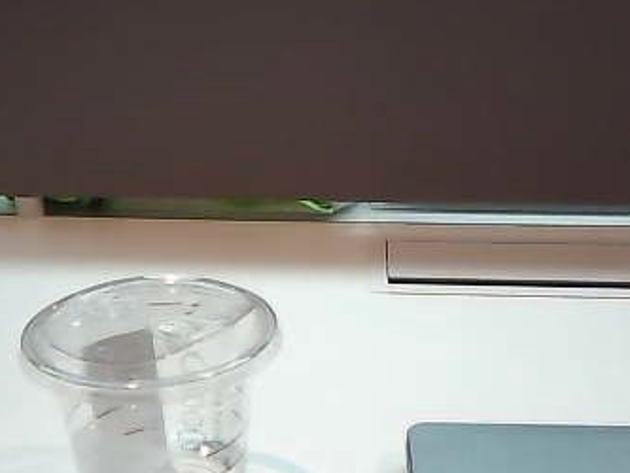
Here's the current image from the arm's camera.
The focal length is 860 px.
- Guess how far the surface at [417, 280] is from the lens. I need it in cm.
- 63.0cm
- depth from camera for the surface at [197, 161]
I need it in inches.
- 28.8in
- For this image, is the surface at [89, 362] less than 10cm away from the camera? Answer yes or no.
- no
